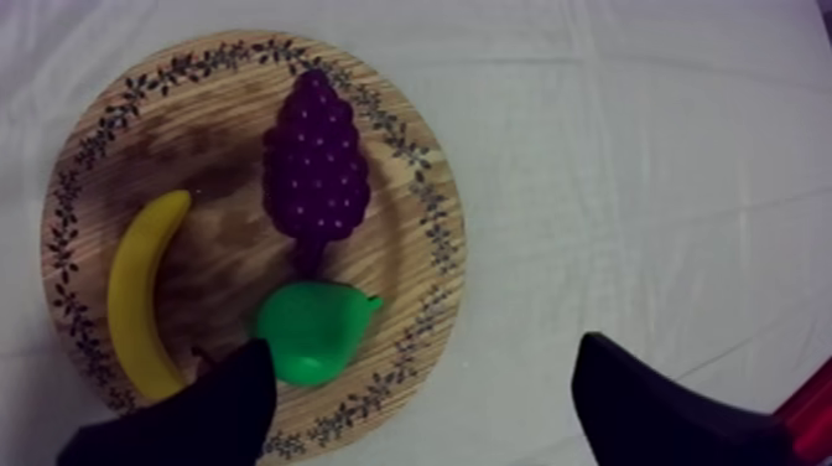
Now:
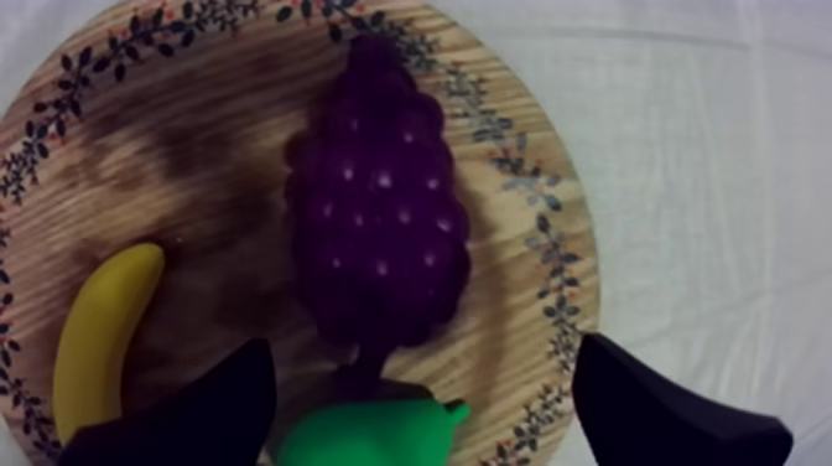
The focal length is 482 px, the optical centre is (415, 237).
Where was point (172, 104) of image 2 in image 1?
[196, 110]
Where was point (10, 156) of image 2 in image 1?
[86, 139]
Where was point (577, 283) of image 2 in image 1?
[446, 214]
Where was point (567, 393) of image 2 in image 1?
[451, 290]
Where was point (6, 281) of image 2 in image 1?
[74, 222]
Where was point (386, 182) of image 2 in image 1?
[320, 143]
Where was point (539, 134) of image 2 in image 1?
[414, 123]
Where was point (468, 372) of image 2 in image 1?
[380, 275]
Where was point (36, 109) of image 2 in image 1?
[107, 110]
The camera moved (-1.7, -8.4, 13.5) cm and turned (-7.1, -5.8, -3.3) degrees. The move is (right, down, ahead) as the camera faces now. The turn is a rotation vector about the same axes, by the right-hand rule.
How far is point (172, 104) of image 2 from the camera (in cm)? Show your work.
Match in image 1: (196, 110)
Lens distortion: too large to triangulate
Depth ≈ 18.4 cm
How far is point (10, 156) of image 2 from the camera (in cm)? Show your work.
Match in image 1: (86, 139)
Lens distortion: too large to triangulate
Depth ≈ 16.4 cm
